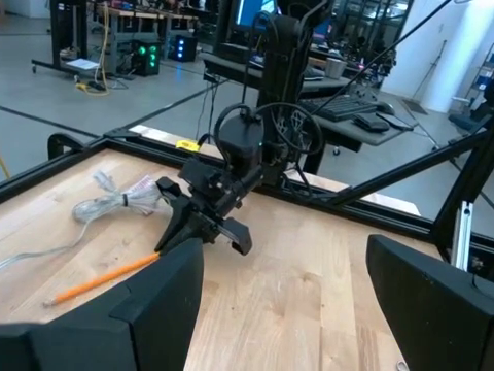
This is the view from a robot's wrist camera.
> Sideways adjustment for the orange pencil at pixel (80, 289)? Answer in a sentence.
The off-center distance of the orange pencil at pixel (80, 289) from the gripper centerline is 8.3in left.
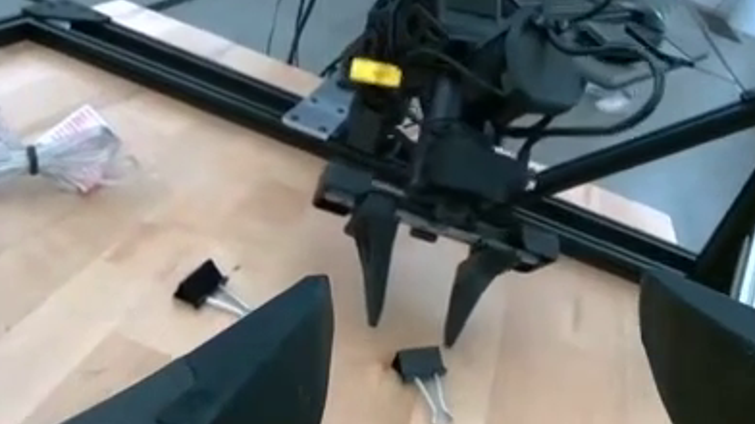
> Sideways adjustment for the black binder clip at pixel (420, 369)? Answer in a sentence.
The off-center distance of the black binder clip at pixel (420, 369) from the gripper centerline is 0.5in left.
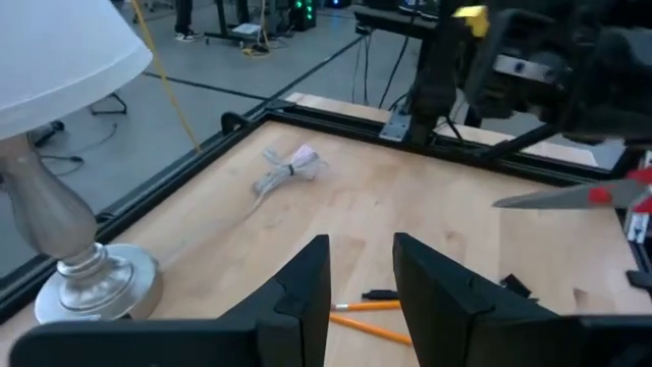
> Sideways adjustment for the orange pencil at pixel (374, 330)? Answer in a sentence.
The off-center distance of the orange pencil at pixel (374, 330) from the gripper centerline is 1.7in right.
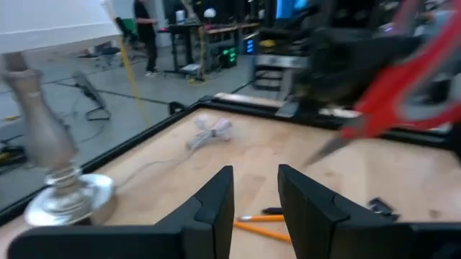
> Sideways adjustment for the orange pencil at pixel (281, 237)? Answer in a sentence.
The off-center distance of the orange pencil at pixel (281, 237) from the gripper centerline is 2.5in right.
